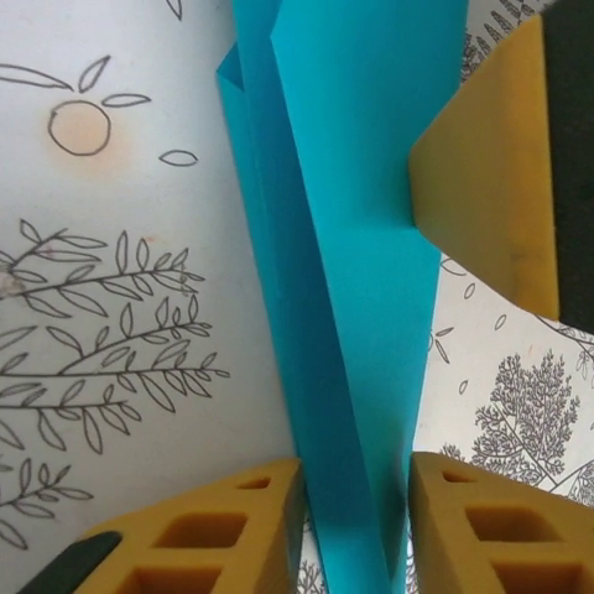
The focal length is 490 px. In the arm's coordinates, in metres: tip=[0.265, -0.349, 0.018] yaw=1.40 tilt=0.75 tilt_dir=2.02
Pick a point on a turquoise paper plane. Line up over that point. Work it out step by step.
Turquoise paper plane: at (352, 248)
Where the gripper would land: (356, 478)
Error right in the picture: about -0.005 m
Error up in the picture: about 0.044 m
Picture right, in the arm's axes = (cos(yaw), sin(yaw)) = (cos(1.40), sin(1.40)) = (0.170, 0.985)
Picture up, in the arm's axes = (-sin(yaw), cos(yaw)) = (-0.985, 0.170)
Move = error right * picture right + error up * picture up = -0.005 * (0.170, 0.985) + 0.044 * (-0.985, 0.170) = (-0.044, 0.003) m
Goal = tip + move = (0.265, -0.349) + (-0.044, 0.003) = (0.221, -0.346) m
Distance to move = sqrt((-0.044)^2 + 0.003^2) = 0.044 m
Lined up to begin with (within 0.02 m)? 0.044 >= 0.02, so no
